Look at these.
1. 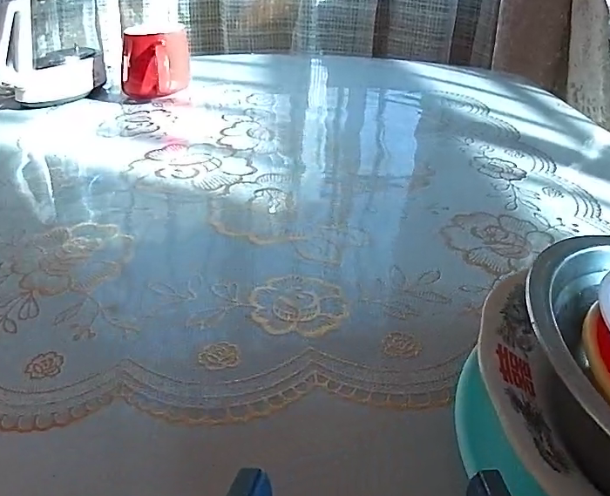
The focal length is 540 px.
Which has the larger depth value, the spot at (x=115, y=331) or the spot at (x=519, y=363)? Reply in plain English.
Comparing the spot at (x=115, y=331) with the spot at (x=519, y=363), the object at greater depth is the spot at (x=115, y=331).
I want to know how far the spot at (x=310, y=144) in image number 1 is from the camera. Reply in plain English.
The estimated depth of the spot at (x=310, y=144) in image number 1 from the camera is 511 mm.
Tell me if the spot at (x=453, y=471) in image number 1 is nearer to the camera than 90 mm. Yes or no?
no
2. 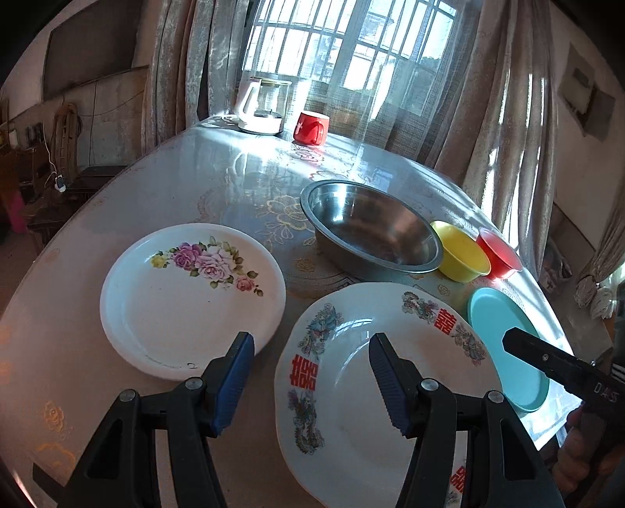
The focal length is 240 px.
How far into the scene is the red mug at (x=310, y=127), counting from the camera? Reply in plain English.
The picture puts the red mug at (x=310, y=127) at a depth of 535 mm.
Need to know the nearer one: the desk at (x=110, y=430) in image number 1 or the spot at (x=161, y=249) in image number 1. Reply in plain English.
From the camera's viewpoint, the closer of the desk at (x=110, y=430) in image number 1 and the spot at (x=161, y=249) in image number 1 is the desk at (x=110, y=430) in image number 1.
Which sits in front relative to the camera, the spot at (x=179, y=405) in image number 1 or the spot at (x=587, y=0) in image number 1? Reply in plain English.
Out of the spot at (x=179, y=405) in image number 1 and the spot at (x=587, y=0) in image number 1, closest to the camera is the spot at (x=179, y=405) in image number 1.
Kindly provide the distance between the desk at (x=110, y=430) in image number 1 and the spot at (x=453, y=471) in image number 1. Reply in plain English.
The direct distance between the desk at (x=110, y=430) in image number 1 and the spot at (x=453, y=471) in image number 1 works out to 151 mm.
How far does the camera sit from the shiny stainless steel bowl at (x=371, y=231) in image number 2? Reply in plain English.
The camera is separated from the shiny stainless steel bowl at (x=371, y=231) in image number 2 by 323 mm.
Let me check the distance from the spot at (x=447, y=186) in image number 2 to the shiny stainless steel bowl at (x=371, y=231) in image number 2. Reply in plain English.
The shiny stainless steel bowl at (x=371, y=231) in image number 2 lies at a distance from the spot at (x=447, y=186) in image number 2 of about 598 mm.
